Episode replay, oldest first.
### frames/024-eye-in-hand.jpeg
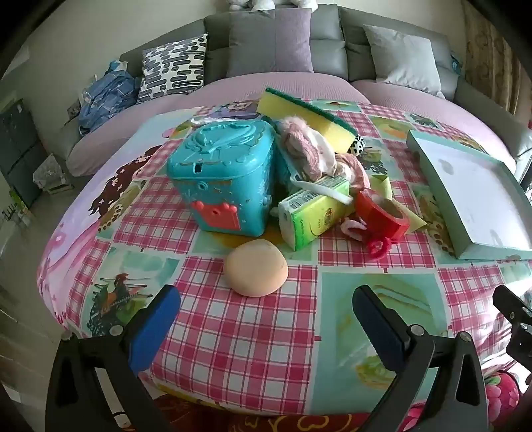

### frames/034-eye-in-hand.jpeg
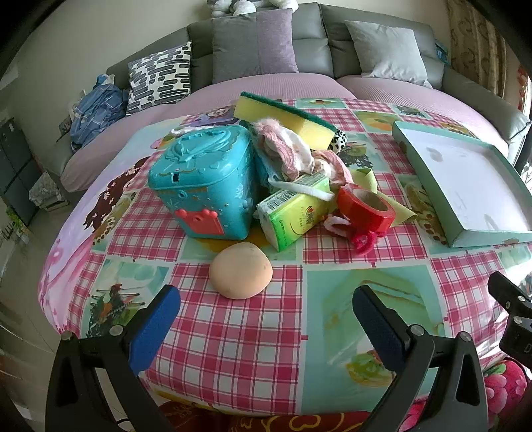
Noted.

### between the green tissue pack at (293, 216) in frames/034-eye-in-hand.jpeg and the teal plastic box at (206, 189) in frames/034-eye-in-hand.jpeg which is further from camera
green tissue pack

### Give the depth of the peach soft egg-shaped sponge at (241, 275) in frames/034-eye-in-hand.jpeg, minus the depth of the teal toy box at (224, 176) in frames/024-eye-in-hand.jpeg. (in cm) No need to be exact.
2

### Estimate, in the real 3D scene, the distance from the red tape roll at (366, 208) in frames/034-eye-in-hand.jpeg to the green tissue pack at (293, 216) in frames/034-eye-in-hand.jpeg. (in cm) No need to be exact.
6

